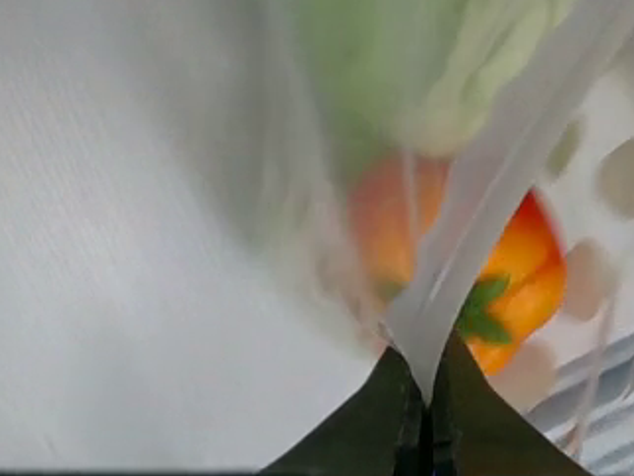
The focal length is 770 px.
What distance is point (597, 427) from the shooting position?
1.535ft

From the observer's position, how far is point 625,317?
17.65 inches

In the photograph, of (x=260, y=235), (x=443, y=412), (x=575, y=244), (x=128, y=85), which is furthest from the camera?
(x=575, y=244)

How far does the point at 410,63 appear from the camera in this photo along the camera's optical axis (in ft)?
1.297

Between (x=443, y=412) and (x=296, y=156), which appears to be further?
(x=296, y=156)

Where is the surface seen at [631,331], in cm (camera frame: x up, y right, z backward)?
(-5.8, 19.4, -45.2)

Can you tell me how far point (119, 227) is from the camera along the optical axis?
15.00 inches

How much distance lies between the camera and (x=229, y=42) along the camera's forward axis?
36.2 centimetres

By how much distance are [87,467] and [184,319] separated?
95 millimetres

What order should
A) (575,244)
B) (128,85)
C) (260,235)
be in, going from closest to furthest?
(128,85) → (260,235) → (575,244)

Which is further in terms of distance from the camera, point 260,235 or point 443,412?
point 260,235

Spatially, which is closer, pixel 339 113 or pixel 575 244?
pixel 339 113

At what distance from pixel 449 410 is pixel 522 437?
13mm

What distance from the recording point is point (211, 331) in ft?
1.332

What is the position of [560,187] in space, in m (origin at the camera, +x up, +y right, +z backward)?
(0.028, 0.135, -0.413)

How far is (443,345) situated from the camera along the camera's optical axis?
0.415 feet

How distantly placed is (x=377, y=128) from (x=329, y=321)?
0.106 meters

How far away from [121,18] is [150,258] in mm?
112

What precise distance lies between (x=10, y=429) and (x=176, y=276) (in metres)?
0.112

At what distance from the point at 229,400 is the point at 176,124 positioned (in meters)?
0.148

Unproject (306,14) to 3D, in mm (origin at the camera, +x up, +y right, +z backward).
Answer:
(105, -4, -366)

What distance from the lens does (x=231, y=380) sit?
0.417m

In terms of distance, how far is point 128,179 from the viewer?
375 millimetres
